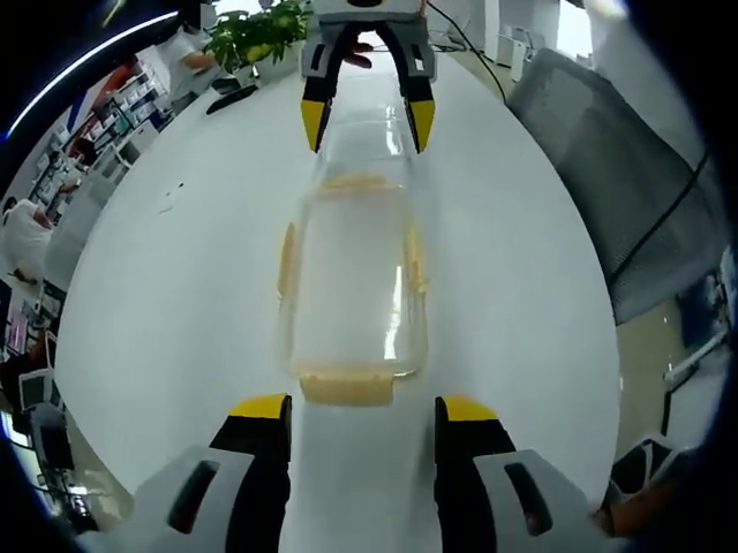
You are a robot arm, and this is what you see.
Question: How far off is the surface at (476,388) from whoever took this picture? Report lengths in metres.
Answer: It's roughly 0.147 m from the lens.

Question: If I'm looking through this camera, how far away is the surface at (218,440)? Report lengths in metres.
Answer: The surface at (218,440) sits about 0.055 m away.

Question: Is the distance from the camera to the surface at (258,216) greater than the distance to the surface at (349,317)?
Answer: Yes

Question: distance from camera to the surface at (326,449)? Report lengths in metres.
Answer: The camera is 0.142 m from the surface at (326,449).

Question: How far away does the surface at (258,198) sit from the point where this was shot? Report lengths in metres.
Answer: Estimated at 0.251 m.

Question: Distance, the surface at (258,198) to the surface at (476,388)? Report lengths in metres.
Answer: Around 0.284 m, point to point.

